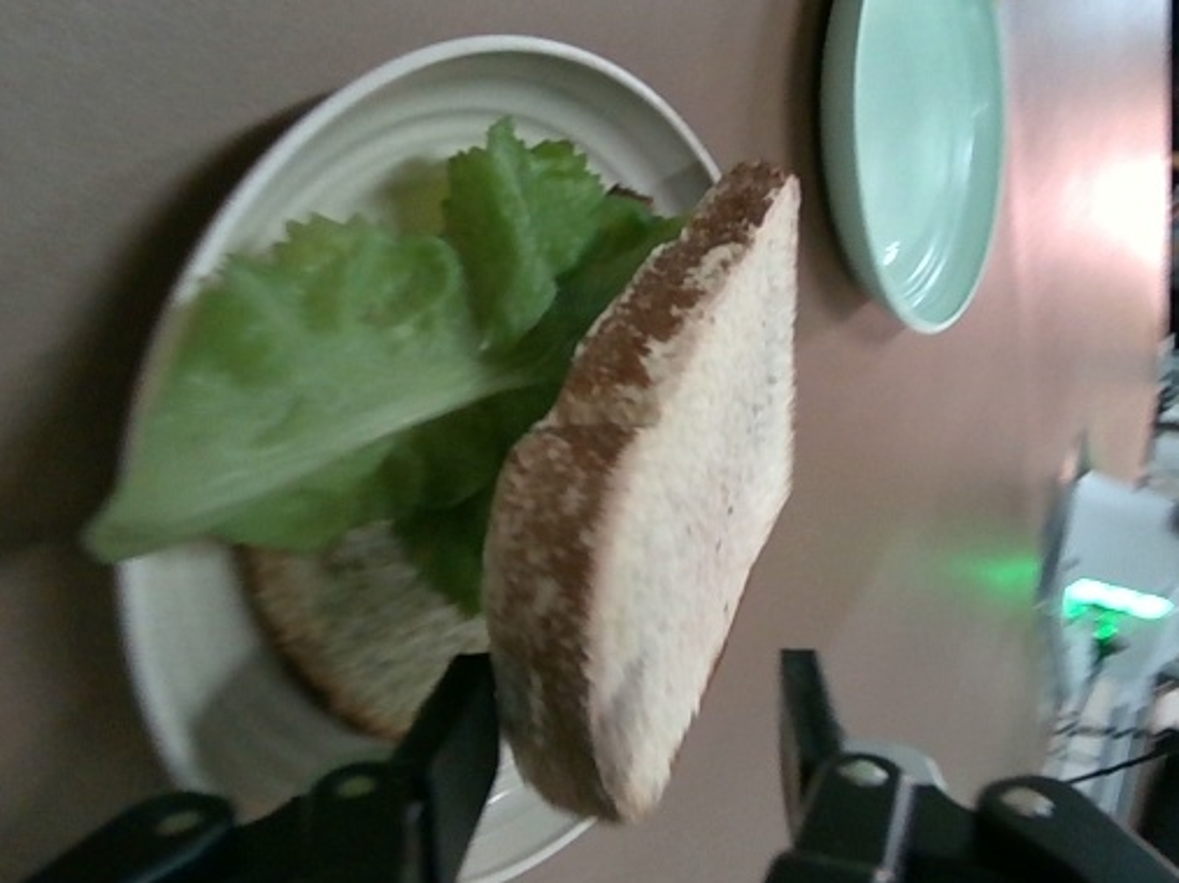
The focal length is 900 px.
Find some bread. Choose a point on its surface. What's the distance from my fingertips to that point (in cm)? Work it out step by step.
Where the fingertips would meet: at (641, 698), depth ≈ 16.4 cm
Bread: at (640, 498), depth ≈ 14.5 cm
Ahead = object depth - fingertip depth = 14.5 - 16.4 = -1.9 cm
Right of the fingertips ≈ 0.1 cm
Down from the fingertips ≈ -4.0 cm
Total distance = sqrt(ahead^2 + right^2 + down^2) = sqrt((-1.9)^2 + 0.1^2 + (-4.0)^2) = 4.4 cm
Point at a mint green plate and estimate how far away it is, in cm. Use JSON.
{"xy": [910, 75], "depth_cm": 44.2}
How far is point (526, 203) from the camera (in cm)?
19.7
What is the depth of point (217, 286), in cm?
15.2
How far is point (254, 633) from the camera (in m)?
0.17
